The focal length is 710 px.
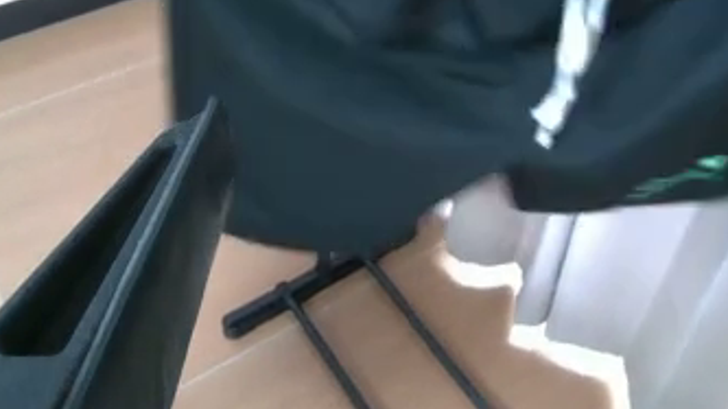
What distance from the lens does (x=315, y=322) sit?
1.236m

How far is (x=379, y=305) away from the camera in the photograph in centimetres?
125.1

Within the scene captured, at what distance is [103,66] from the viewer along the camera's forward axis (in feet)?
5.291

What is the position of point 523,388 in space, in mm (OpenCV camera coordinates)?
(263, 301, 1146)

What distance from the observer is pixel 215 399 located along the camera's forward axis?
1.168 metres

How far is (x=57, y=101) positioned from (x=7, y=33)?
276 mm

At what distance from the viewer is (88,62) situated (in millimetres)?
1622

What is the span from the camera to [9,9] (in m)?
1.634

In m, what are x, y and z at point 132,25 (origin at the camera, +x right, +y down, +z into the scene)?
(-0.548, -0.429, 1.706)

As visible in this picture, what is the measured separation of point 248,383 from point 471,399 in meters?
0.363

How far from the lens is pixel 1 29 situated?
1.652 m

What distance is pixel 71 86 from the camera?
157.1 centimetres

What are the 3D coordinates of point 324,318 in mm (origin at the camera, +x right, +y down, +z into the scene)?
(-65, 195, 1239)

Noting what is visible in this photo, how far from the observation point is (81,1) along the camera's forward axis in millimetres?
1712
